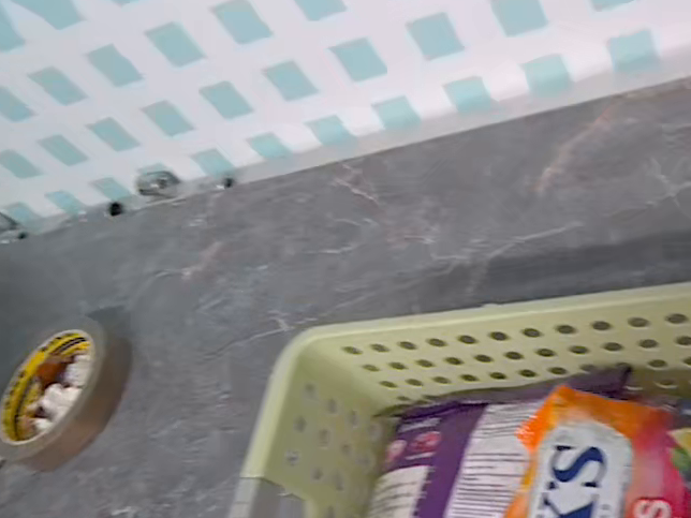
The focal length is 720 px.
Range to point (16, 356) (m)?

The camera sees point (16, 356) at a depth of 0.65 metres.

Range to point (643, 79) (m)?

The camera sees point (643, 79) at a depth of 0.44 metres.

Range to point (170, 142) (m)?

The camera sees point (170, 142) at a depth of 0.66 metres.

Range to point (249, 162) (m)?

The camera sees point (249, 162) at a depth of 0.65 metres.

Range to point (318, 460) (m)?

The camera sees point (318, 460) at a depth of 0.34 metres.

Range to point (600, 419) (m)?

The camera sees point (600, 419) at a depth of 0.24 metres.

